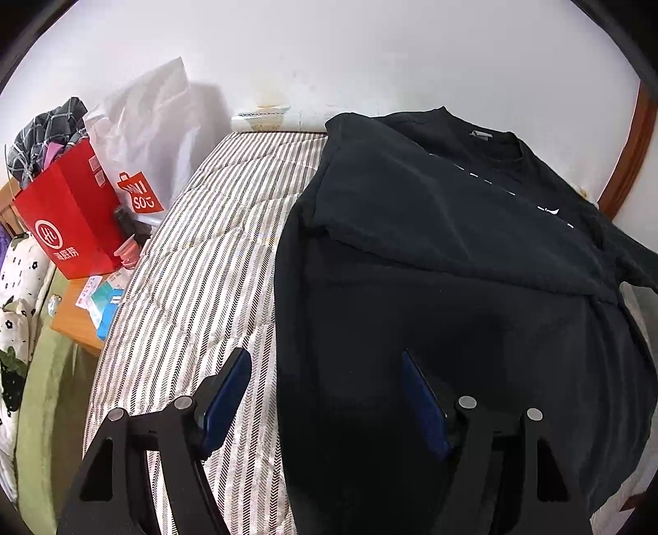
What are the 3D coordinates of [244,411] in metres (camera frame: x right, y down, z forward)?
(-0.048, 0.075, 0.132)

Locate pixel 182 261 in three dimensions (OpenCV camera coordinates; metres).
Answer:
(-0.124, -0.020, 0.194)

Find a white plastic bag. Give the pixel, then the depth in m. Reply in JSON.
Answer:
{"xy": [148, 136], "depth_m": 0.264}

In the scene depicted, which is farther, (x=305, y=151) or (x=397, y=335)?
(x=305, y=151)

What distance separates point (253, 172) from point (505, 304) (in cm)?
29.9

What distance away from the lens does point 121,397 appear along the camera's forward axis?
122 mm

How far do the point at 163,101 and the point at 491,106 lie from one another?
534 millimetres

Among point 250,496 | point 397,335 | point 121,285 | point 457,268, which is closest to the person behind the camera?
point 250,496

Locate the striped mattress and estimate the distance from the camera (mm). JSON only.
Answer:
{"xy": [214, 246], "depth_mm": 205}

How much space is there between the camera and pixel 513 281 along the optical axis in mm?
188

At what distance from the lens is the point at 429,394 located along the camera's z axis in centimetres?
7.6

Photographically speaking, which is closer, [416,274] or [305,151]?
[416,274]

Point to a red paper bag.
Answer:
(74, 217)

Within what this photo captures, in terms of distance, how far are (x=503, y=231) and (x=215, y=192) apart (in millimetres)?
326

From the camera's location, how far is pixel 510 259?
0.204 m

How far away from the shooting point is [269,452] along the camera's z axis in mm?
120

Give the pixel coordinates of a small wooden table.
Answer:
[74,324]

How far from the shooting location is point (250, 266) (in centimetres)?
19.5

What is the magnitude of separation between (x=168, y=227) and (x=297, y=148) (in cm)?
20.5

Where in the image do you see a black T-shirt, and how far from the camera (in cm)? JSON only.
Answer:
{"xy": [452, 255], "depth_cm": 19.6}

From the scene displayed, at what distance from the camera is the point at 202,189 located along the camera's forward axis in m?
0.255

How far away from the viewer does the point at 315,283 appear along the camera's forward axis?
17.7cm
